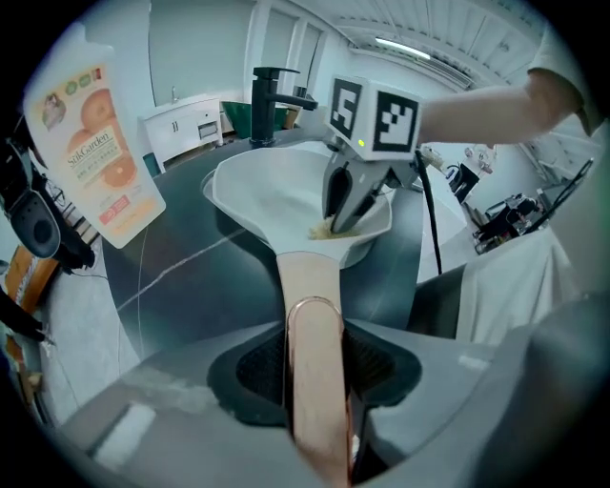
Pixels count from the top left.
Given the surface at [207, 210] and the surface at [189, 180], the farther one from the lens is the surface at [189, 180].
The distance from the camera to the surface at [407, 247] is 21 centimeters.
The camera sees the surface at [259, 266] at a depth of 14 centimeters.
